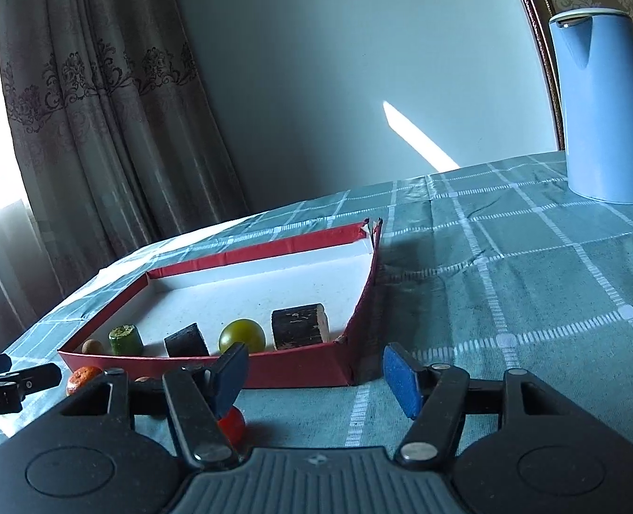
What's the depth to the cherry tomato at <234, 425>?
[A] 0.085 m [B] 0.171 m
B
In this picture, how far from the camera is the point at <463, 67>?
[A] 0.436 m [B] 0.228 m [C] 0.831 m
C
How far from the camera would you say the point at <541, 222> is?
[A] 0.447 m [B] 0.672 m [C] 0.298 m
C
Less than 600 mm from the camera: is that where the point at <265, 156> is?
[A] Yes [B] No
B
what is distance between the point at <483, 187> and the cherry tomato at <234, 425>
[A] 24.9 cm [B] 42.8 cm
B
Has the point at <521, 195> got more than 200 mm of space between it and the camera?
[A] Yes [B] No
A
